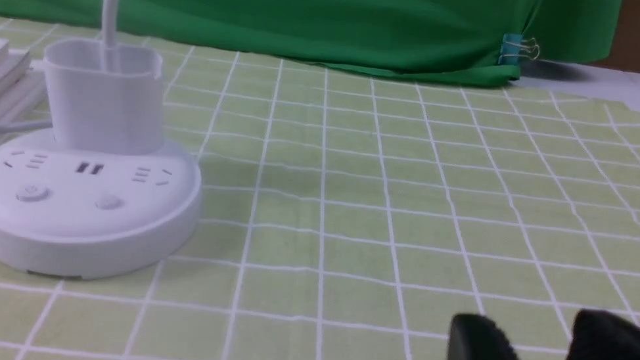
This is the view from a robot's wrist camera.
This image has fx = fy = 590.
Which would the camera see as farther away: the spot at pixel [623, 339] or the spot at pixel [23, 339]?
the spot at pixel [23, 339]
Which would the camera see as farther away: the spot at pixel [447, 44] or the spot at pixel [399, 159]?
the spot at pixel [447, 44]
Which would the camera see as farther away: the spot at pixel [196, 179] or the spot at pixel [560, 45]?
the spot at pixel [560, 45]
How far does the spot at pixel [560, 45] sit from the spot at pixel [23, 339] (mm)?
~609 millimetres
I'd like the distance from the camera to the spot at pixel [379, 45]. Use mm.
~637 millimetres
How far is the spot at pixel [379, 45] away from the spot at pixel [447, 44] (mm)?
~71 millimetres
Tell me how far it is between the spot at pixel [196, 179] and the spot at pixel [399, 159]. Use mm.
~185 millimetres
